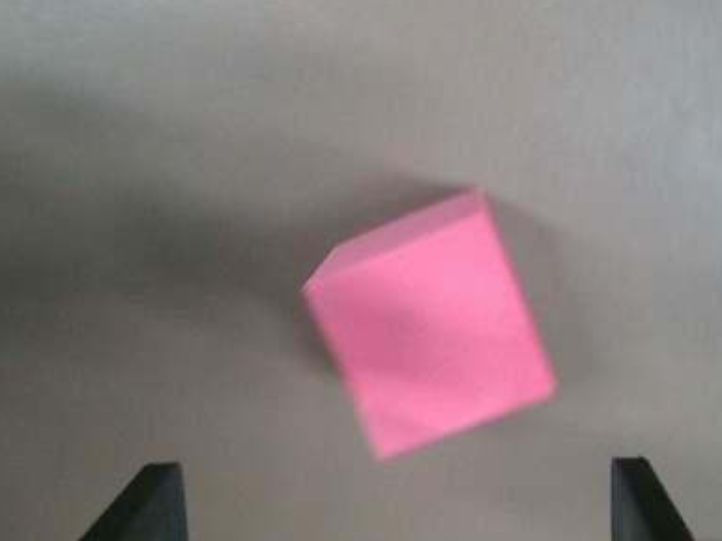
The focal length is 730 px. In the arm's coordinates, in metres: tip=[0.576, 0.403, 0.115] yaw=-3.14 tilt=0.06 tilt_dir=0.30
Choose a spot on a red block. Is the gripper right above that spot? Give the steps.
Red block: pixel (431, 324)
Going straight down, the gripper lands at: (421, 377)
Offset right in the image: about 0.003 m
Offset up in the image: about 0.017 m
Image right, in the arm's axes = (cos(yaw), sin(yaw)) = (cos(-3.14), sin(-3.14)) = (-1.000, -0.002)
Image up, in the arm's axes = (-sin(yaw), cos(yaw)) = (0.002, -1.000)
Move = offset right * image right + offset up * image up = 0.003 * (-1.000, -0.002) + 0.017 * (0.002, -1.000) = (-0.003, -0.017) m
New position = tip + move = (0.576, 0.403) + (-0.003, -0.017) = (0.573, 0.386) m
Distance to move = sqrt((-0.003)^2 + (-0.017)^2) = 0.017 m
Lined up (within 0.02 m)? 0.017 < 0.02, so yes
